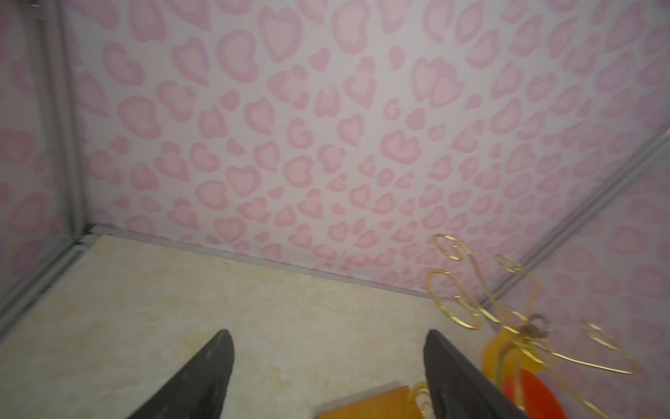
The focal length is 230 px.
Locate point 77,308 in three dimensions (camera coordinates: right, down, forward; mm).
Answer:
(-398, 148, 374)

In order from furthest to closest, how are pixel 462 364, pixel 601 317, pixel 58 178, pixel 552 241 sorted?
1. pixel 552 241
2. pixel 601 317
3. pixel 58 178
4. pixel 462 364

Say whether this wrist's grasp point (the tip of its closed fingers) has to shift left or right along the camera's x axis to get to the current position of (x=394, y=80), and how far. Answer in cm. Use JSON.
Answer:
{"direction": "right", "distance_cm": 13.2}

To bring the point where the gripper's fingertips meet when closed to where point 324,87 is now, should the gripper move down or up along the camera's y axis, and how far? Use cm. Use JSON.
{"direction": "up", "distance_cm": 26.5}

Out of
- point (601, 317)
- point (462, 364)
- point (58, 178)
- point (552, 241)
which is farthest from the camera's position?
point (552, 241)

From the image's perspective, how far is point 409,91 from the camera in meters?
0.46

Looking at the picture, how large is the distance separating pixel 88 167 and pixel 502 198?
3.132 ft

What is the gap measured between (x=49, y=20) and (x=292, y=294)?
57.7cm

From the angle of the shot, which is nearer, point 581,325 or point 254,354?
point 254,354

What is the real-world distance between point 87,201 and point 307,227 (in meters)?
0.46

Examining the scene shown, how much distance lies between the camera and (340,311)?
58.2 centimetres

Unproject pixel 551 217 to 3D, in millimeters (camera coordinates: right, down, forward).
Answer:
(662, 21, 687)

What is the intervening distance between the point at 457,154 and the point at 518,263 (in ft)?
1.58

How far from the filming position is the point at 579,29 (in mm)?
446

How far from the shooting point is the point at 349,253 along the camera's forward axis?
0.66 m

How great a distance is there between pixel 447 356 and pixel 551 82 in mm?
666

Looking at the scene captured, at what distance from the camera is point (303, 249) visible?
24.93 inches

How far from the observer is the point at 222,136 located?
0.46 meters

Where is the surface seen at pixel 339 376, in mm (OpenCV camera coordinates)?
(26, 307, 461)

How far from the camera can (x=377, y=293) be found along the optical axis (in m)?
0.69

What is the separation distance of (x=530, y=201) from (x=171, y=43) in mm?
886

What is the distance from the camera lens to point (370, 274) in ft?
2.37

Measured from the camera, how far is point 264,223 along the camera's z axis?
575mm

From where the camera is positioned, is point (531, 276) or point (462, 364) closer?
point (462, 364)

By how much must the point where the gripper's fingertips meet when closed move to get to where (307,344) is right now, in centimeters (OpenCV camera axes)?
(-3.8, 21.0, 39.0)

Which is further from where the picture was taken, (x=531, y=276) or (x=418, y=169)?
(x=531, y=276)

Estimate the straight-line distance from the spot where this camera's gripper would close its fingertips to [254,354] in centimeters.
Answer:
40.9
